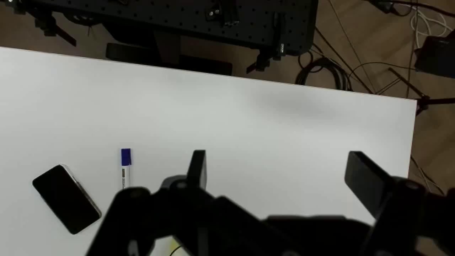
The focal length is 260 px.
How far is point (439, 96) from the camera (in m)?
1.59
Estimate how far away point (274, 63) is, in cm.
141.3
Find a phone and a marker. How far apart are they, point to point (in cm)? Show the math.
Phone: at (65, 196), depth ≈ 55.9 cm
Marker: at (125, 152), depth ≈ 57.5 cm
Difference in the image plane ≈ 15.4 cm
Depth difference = 57.5 - 55.9 = 1.6 cm
Straight-line distance = sqrt(difference in the image plane^2 + depth difference^2) = sqrt(15.4^2 + 1.6^2) = 15.5 cm
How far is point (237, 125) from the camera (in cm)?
62.8
